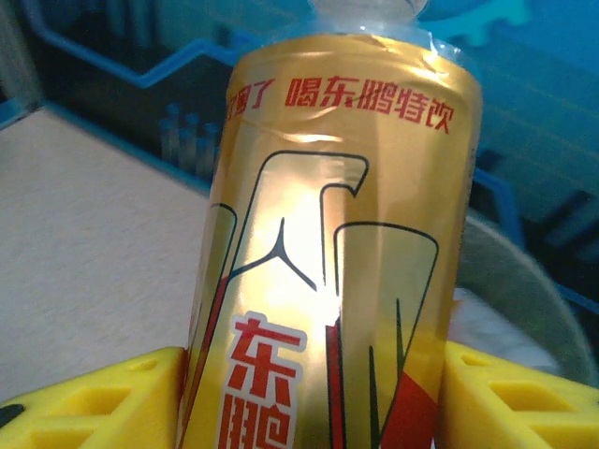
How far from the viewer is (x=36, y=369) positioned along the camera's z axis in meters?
0.446

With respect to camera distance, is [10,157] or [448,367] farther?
[10,157]

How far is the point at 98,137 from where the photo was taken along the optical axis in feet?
2.264

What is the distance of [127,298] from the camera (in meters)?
0.522

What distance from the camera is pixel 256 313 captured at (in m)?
0.072

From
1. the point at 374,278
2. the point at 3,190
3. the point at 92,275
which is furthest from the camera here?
the point at 3,190

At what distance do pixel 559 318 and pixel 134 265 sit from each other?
0.540 metres

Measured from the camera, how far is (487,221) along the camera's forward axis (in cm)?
49.0

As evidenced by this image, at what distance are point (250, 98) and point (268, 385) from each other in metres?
0.061

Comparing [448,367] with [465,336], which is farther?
[465,336]

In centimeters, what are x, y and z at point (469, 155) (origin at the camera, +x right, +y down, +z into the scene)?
(3.9, -1.7, 8.4)

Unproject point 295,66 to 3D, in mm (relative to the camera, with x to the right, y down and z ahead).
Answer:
(-1, -35, 79)

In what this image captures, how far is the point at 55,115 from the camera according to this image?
702 mm

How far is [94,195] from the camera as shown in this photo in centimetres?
61.2

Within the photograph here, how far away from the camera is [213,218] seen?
0.084 metres

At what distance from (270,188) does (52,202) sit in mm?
648

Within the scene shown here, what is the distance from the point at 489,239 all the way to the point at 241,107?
1.176 ft
